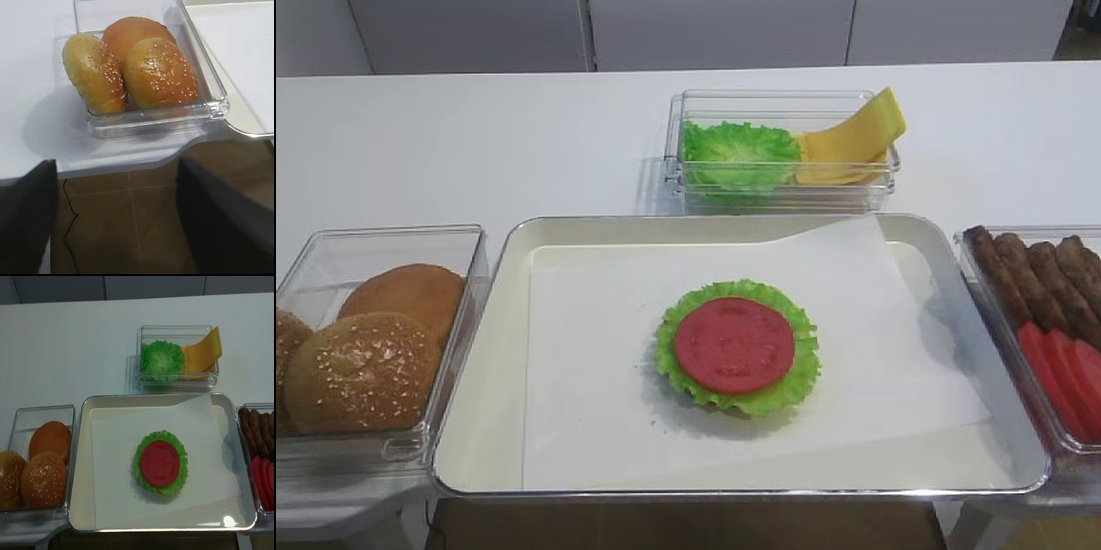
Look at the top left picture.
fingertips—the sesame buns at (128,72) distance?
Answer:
149 mm
